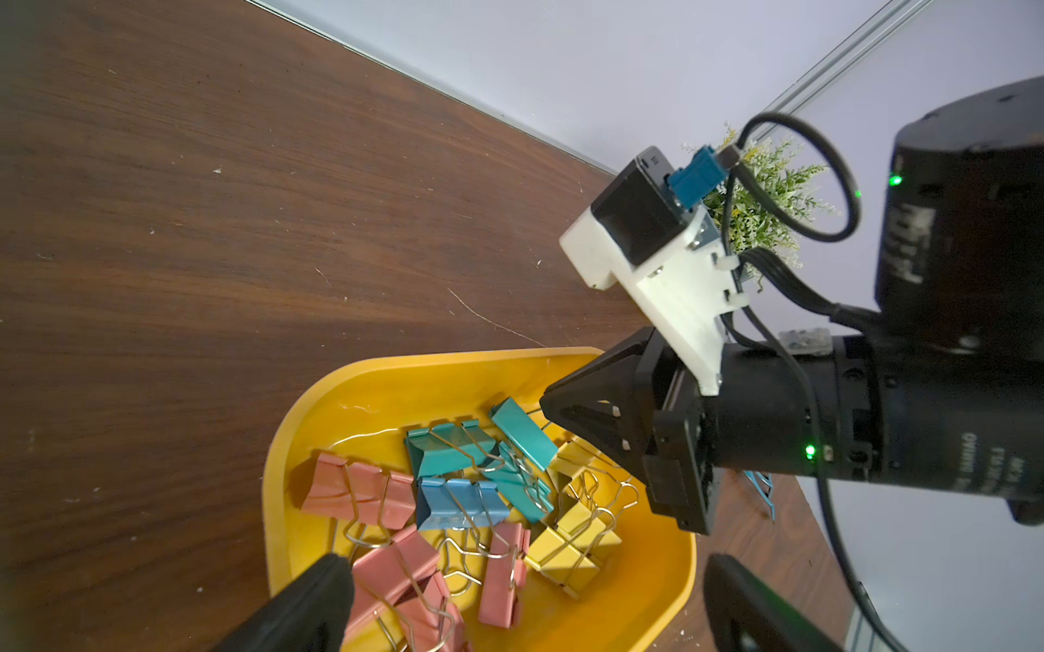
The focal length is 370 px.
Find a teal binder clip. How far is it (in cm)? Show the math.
Position in the image: (447, 446)
Opposite edges: (409, 456), (492, 438)
Size in pixels = sqrt((492 - 409)^2 + (456 - 438)^2) = 85 px
True size ≈ 5.3 cm
Distance from the camera = focal length * true size / size in pixels = 370 * 5.3 / 85 = 23.1 cm
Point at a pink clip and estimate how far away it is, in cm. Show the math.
Position in the image: (328, 501)
Opposite edges: (312, 481), (415, 509)
Size in pixels = sqrt((415 - 312)^2 + (509 - 481)^2) = 107 px
True size ≈ 5.1 cm
Distance from the camera = focal length * true size / size in pixels = 370 * 5.1 / 107 = 17.6 cm
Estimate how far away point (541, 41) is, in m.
0.41
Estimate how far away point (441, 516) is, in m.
0.20
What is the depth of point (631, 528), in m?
0.29
